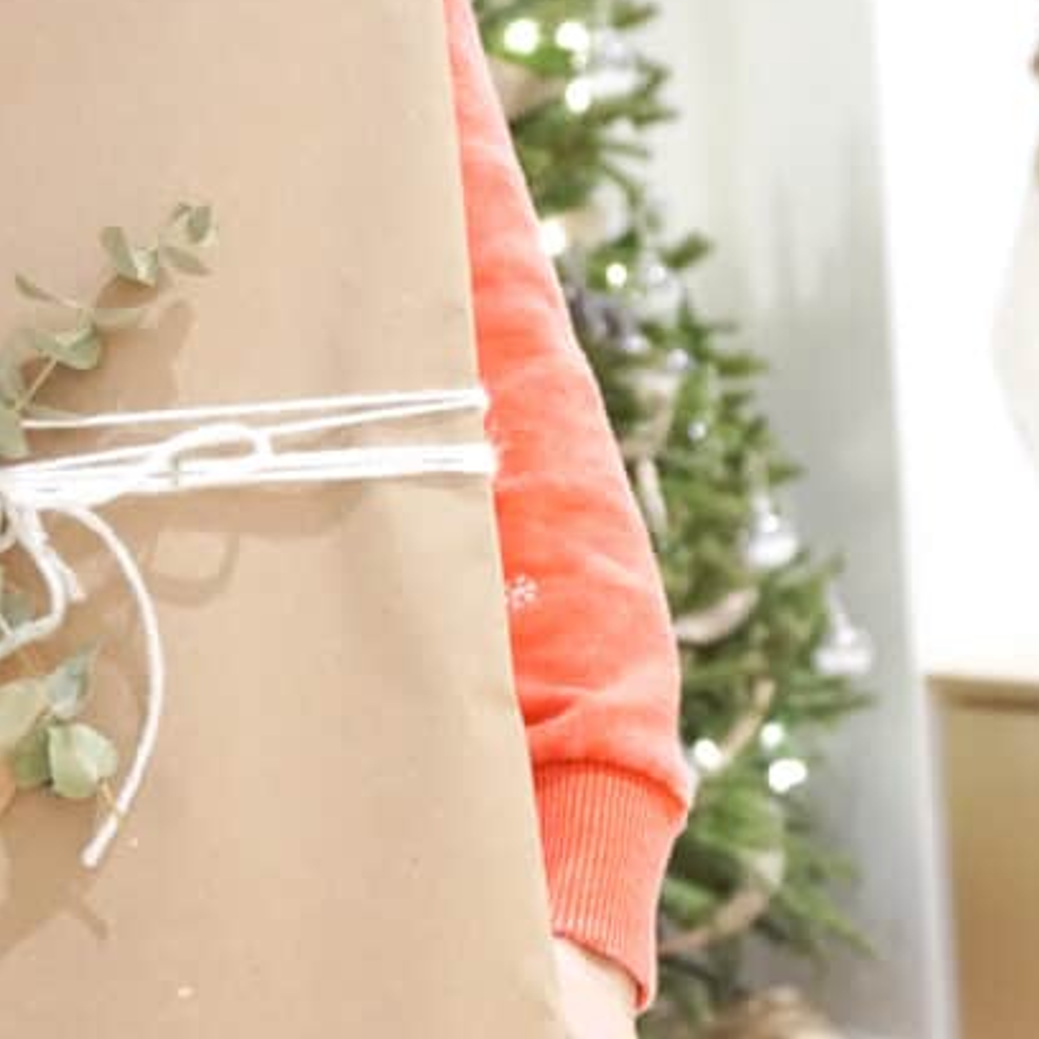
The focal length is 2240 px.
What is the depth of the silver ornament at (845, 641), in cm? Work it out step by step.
Endpoints: (836, 591), (824, 672)
Real span ≈ 9.5 cm
Span in the image = sqrt((836 - 824)^2 + (672 - 591)^2) = 82 px
Distance = focal length * real span / span in the image = 2240 * 9.5 / 82 = 259.5 cm
